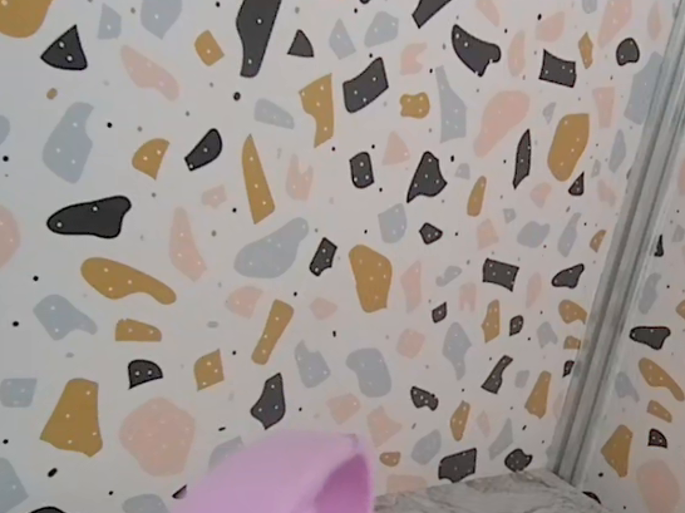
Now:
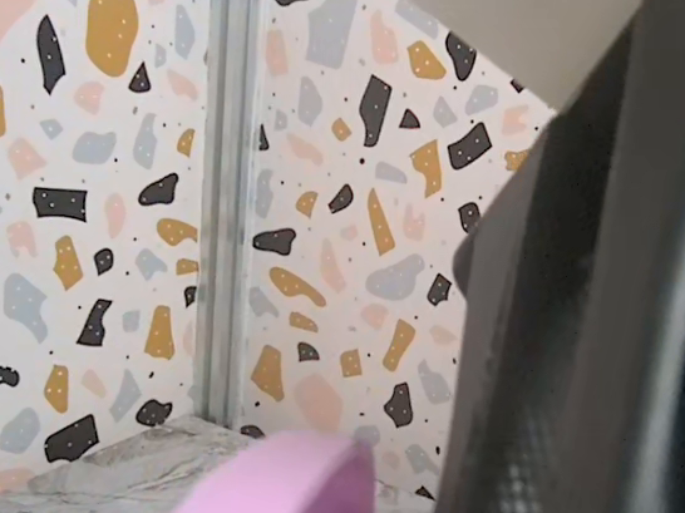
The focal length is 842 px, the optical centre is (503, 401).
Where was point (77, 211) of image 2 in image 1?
[508, 282]
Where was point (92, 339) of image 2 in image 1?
[491, 386]
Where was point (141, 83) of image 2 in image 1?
[577, 188]
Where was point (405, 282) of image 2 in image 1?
out of view
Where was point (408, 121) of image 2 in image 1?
out of view
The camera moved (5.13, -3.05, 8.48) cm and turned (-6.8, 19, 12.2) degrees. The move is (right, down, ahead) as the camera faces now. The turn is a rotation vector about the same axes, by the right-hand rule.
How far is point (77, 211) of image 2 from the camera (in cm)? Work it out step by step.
Same point in image 1: (508, 282)
Lens distortion: small, but non-square pixels can throw off triangulation
Depth ≈ 68.5 cm
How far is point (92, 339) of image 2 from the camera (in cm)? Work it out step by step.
Same point in image 1: (491, 386)
Lens distortion: small
Without the rotation = (491, 386) rotated by (6.8, -19, -12.2) degrees = (186, 315)
Disparity in x = 186 − 92 = 94 px
Pixels from centre = 186 − 503 = -317 px
Depth = (focal length × move right − pixels from centre × move ahead) / disparity = (842 × 5.13 − (-317) × 8.48) / 94 = (4319.46 − (-2688.16)) / 94 = 7007.62 / 94 = 74.5 cm
